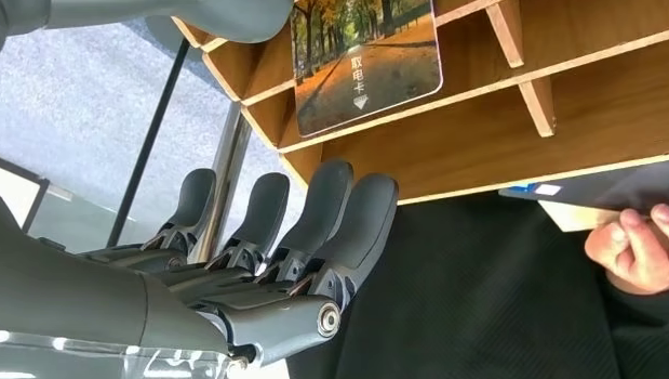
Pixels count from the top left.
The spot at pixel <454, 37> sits 13.7 centimeters from the camera.
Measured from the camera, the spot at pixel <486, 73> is 12.7 centimeters away.
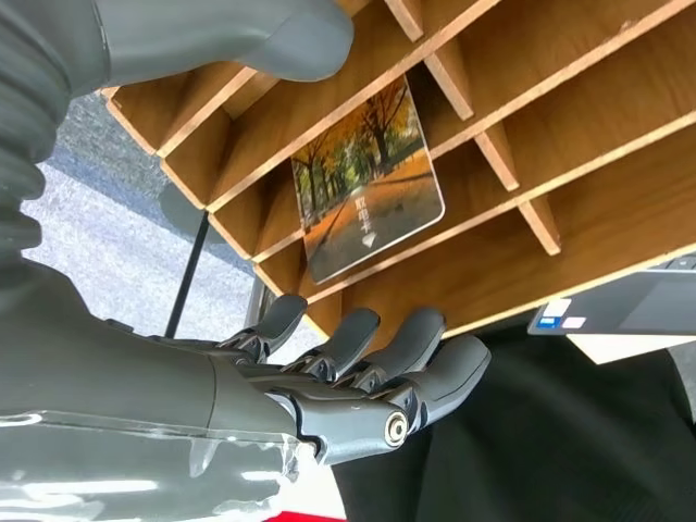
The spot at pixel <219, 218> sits 15.4 centimeters from the camera.
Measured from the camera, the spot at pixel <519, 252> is 13.9 centimeters away.
